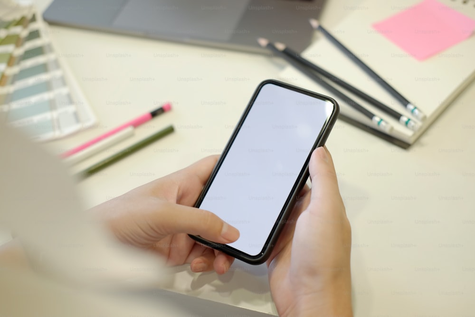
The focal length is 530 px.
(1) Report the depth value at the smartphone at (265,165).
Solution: 438 millimetres.
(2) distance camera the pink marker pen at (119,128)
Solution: 504 millimetres.
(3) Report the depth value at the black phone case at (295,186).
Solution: 423 millimetres.
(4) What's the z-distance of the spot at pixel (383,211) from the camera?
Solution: 443 millimetres.
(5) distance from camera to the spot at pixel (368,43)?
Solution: 533 millimetres.
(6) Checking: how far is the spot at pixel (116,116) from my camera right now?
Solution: 522 millimetres.
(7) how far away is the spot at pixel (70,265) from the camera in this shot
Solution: 244 millimetres.
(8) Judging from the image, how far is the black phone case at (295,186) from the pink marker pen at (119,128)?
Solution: 186 millimetres.
